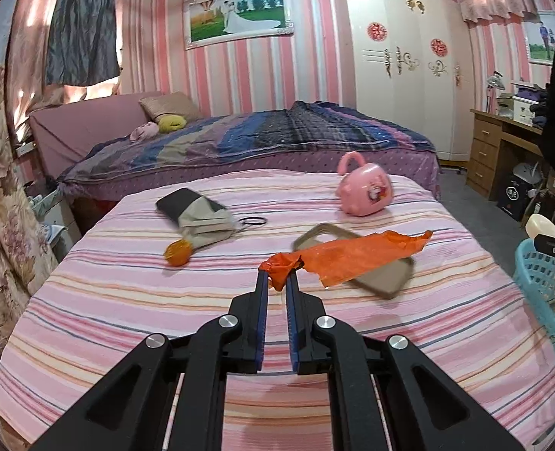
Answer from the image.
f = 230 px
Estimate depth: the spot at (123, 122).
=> ~5.6 ft
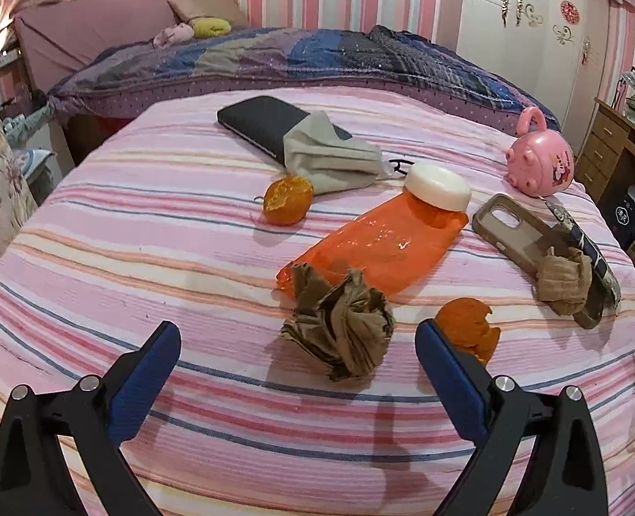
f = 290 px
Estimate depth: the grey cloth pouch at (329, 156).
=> ~0.7 ft
